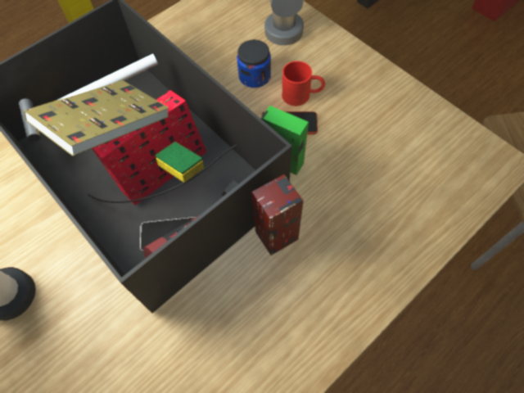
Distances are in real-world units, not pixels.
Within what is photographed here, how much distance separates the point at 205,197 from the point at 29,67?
1.658 ft

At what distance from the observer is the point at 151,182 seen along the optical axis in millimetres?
1035

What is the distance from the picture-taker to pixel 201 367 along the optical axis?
88.7 centimetres

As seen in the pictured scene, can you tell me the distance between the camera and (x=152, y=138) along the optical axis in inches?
38.29

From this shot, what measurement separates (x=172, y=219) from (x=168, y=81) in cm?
38.4

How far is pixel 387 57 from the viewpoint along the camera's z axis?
2342mm

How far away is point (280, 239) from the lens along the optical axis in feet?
3.079

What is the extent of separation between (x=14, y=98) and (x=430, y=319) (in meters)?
1.565

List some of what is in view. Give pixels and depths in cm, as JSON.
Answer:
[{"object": "sponge", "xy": [179, 161], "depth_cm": 90.5}]

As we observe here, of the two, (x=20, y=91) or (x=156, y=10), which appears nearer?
(x=20, y=91)

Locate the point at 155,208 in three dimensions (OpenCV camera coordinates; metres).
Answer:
(-0.250, 0.028, 1.050)

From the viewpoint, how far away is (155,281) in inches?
32.96

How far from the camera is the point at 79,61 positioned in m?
1.117

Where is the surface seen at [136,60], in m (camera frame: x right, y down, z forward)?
(-0.350, -0.380, 1.244)

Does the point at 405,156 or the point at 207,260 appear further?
the point at 405,156

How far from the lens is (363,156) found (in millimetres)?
1107

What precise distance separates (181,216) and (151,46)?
43.2 centimetres

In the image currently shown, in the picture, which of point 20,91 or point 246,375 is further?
point 20,91
